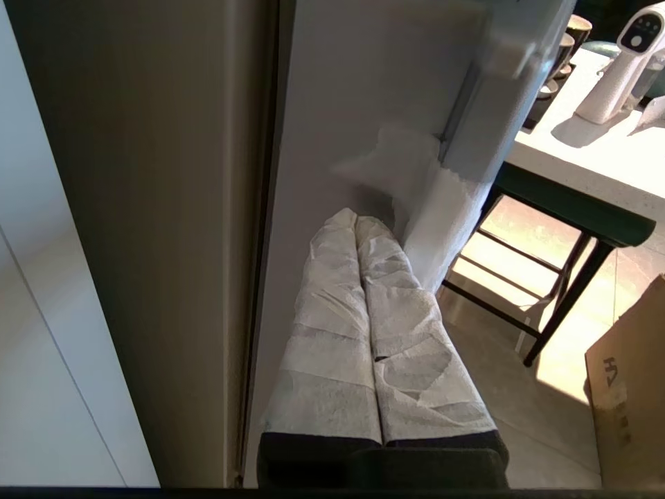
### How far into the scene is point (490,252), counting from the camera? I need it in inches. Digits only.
69.0

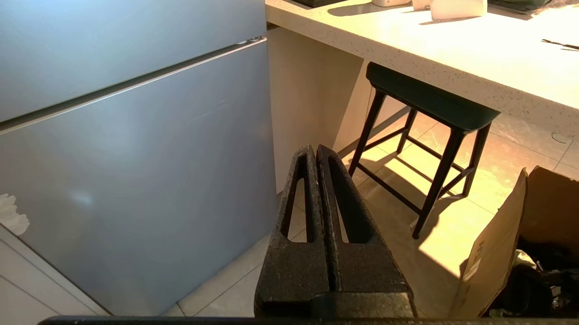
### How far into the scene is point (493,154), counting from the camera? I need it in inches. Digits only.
63.9

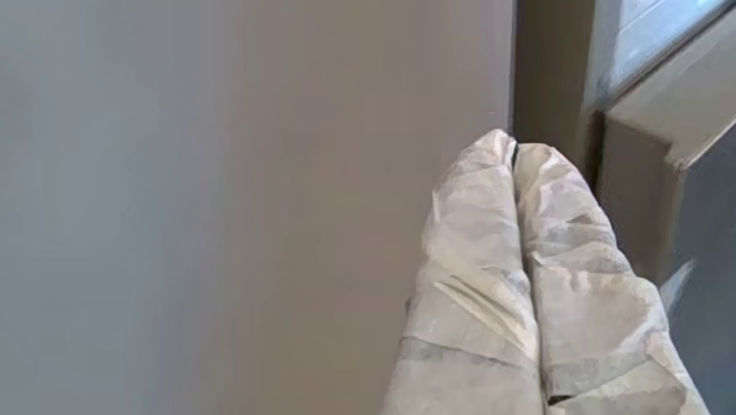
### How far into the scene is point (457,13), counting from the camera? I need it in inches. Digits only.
13.8

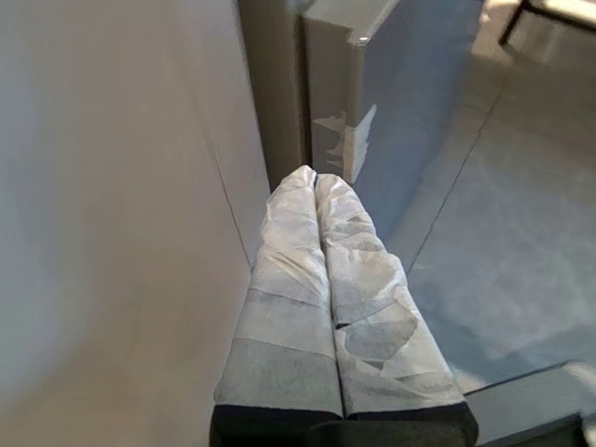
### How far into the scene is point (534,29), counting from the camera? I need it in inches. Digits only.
55.2

